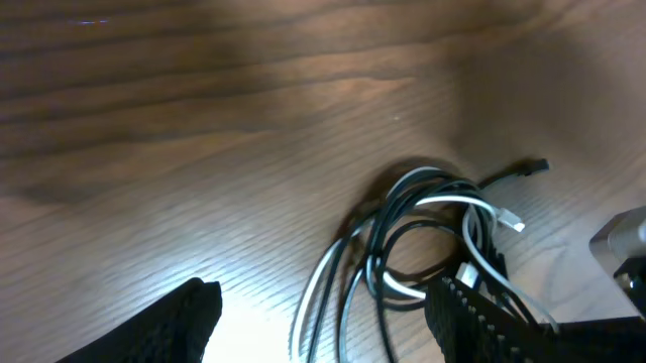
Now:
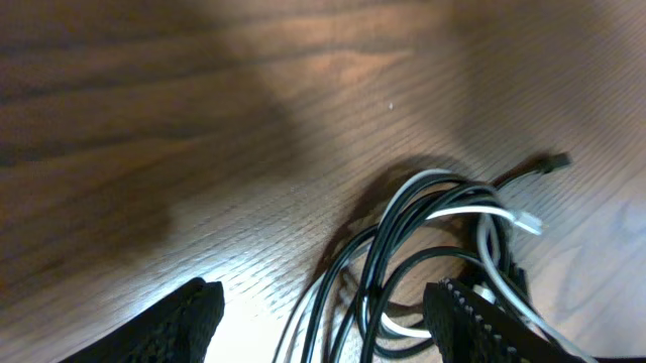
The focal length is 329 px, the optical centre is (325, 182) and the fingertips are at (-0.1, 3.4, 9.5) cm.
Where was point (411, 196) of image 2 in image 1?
[407, 185]
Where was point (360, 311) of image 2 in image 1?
[366, 266]
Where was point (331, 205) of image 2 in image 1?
[348, 188]
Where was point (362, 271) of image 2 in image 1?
[368, 239]
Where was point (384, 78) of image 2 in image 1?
[392, 98]
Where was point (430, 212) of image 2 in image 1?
[422, 197]
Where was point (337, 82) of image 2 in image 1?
[357, 99]
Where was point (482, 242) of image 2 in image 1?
[467, 229]
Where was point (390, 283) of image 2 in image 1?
[388, 246]
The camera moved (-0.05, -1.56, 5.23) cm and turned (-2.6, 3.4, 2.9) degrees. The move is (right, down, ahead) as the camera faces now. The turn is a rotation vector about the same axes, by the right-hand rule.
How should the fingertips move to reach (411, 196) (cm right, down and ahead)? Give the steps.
Match in image 1: (407, 185)
Lens distortion: small
With the camera's turn undone = (407, 185) rotated by (2.6, -3.4, -2.9) degrees = (386, 167)
Disparity in y = 167 − 196 = -29 px
Pixels from centre = 167 − 182 = -15 px
Depth = (focal length × move down − pixels from centre × move ahead) / disparity = (329 × (-1.56) − (-15) × 5.23) / (-29) = (-513.24 − (-78.45)) / (-29) = -434.79 / (-29) = 15.0 cm
Right of the camera = (x − centre x) × depth / focal length = (411 − 325) × 15.0 / 329 = 3.9 cm
Down from the camera = (y − centre y) × depth / focal length = (196 − 182) × 15.0 / 329 = 0.6 cm
Offset = (right, down, depth) − fingertips = (3.9, 0.6, 15.0) − (-0.1, 3.4, 9.5) = (4.0, -2.8, 5.5) cm
Is that point where the fingertips would close? no
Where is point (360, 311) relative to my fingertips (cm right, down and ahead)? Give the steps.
Match in image 1: (366, 266)
Lens distortion: small
With the camera's turn undone = (366, 266) rotated by (2.6, -3.4, -2.9) degrees = (350, 248)
Disparity in y = 248 − 311 = -63 px
Pixels from centre = 248 − 182 = 66 px
Depth = (focal length × move down − pixels from centre × move ahead) / disparity = (329 × (-1.56) − 66 × 5.23) / (-63) = (-513.24 − 345.18) / (-63) = -858.42 / (-63) = 13.6 cm
Right of the camera = (x − centre x) × depth / focal length = (360 − 325) × 13.6 / 329 = 1.4 cm
Down from the camera = (y − centre y) × depth / focal length = (311 − 182) × 13.6 / 329 = 5.3 cm
Offset = (right, down, depth) − fingertips = (1.4, 5.3, 13.6) − (-0.1, 3.4, 9.5) = (1.5, 1.9, 4.1) cm
Is that point where the fingertips would close? no
